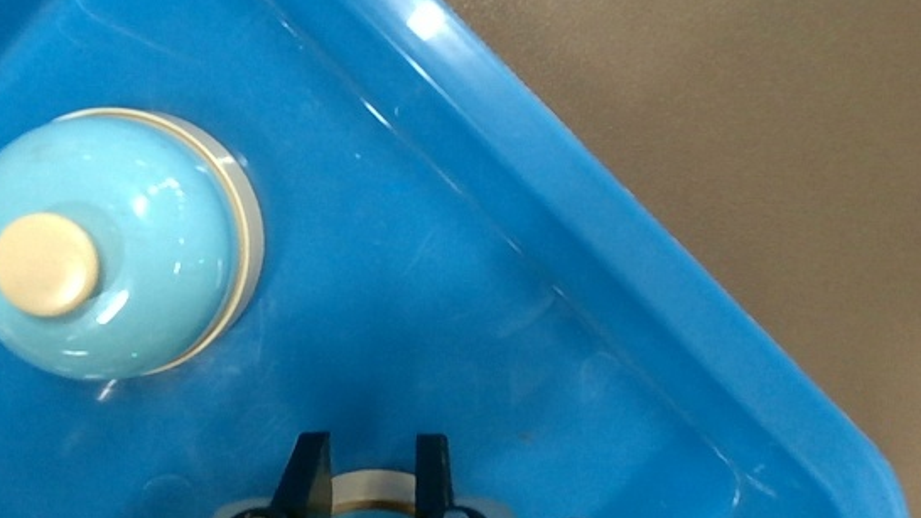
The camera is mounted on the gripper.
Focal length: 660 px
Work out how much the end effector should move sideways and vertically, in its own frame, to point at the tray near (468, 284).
right 1.0 inches, up 1.8 inches
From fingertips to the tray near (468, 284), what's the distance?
2.1 inches
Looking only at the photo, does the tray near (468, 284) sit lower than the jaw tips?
no
